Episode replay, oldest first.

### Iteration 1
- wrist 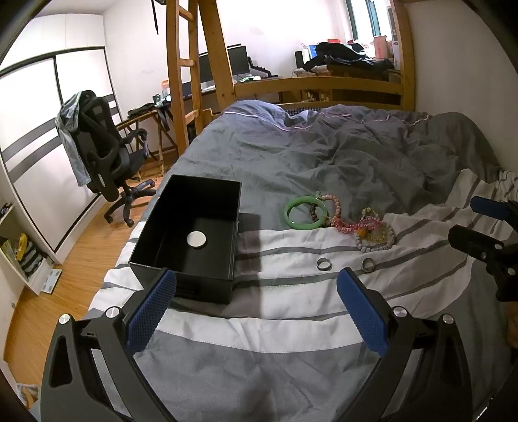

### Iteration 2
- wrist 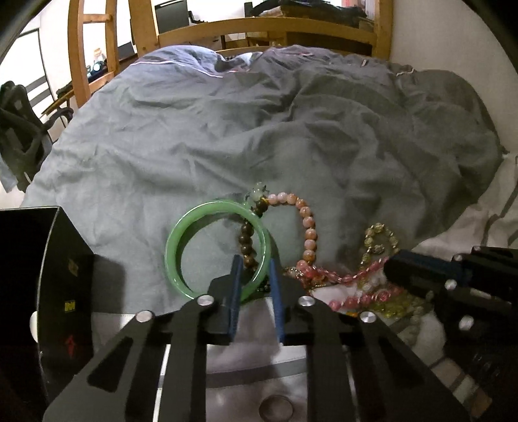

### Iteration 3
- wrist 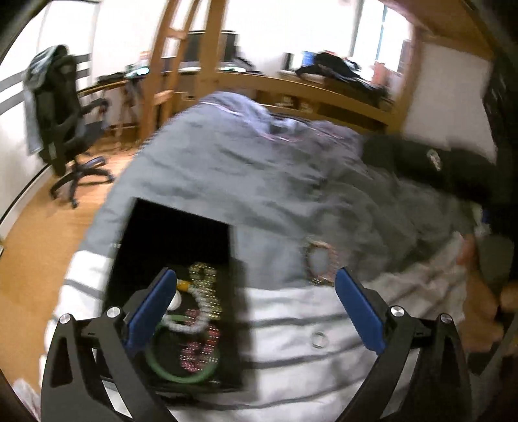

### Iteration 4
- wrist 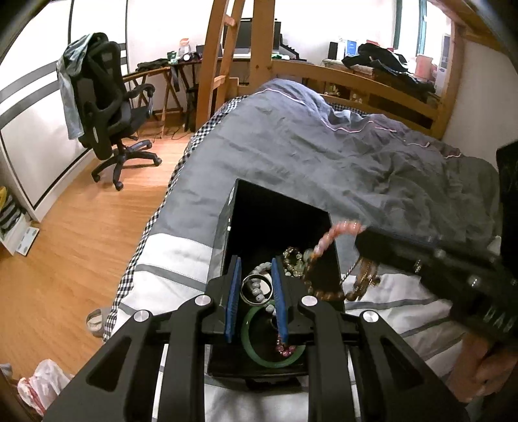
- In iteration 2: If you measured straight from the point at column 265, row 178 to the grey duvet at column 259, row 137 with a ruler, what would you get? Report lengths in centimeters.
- 4.1 centimeters
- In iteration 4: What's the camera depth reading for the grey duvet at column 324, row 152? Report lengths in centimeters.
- 39.4 centimeters
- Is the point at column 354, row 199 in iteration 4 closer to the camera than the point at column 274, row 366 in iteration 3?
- nope
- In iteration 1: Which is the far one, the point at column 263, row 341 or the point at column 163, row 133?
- the point at column 163, row 133
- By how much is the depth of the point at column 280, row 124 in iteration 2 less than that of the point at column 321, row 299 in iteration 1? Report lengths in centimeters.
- 3.7 centimeters
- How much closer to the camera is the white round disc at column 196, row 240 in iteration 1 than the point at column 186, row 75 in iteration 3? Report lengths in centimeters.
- 108.0 centimeters
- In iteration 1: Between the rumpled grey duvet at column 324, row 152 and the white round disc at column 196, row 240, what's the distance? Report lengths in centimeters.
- 37.7 centimeters
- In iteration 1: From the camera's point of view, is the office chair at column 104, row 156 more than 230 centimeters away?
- nope
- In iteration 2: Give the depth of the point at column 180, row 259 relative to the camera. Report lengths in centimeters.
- 12.8 centimeters
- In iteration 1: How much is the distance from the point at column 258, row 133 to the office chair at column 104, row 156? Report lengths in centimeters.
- 120.2 centimeters
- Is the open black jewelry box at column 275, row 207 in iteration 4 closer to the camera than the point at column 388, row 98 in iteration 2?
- yep
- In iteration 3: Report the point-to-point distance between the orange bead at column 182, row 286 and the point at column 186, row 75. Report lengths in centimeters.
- 183.8 centimeters
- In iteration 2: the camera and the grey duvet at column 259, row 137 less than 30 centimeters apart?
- yep
